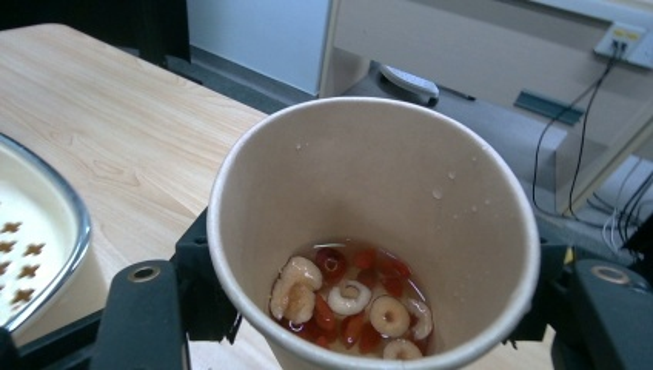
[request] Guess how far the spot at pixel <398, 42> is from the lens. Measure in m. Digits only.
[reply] 1.353
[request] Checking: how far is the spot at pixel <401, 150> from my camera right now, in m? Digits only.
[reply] 0.102
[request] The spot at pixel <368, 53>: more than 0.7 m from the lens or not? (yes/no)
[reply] Yes.
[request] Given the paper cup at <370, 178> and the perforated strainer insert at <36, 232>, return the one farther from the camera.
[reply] perforated strainer insert
